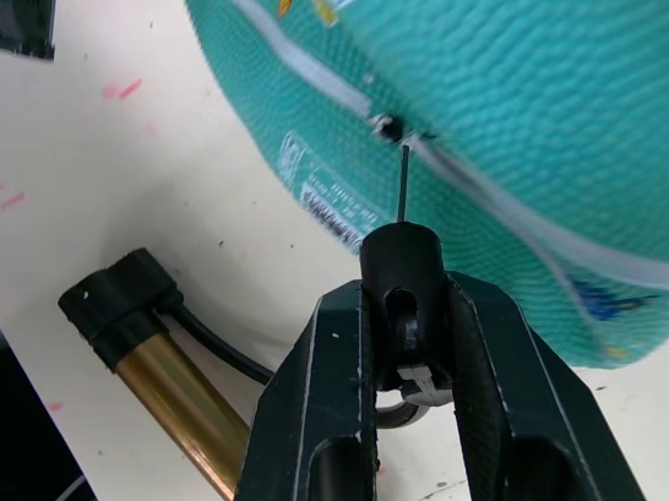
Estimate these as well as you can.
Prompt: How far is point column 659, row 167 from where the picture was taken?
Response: 7.1 centimetres

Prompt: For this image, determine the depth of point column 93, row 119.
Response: 25.2 centimetres

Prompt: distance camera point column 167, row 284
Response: 23.2 centimetres

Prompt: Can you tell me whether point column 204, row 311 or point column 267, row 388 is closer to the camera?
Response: Point column 267, row 388

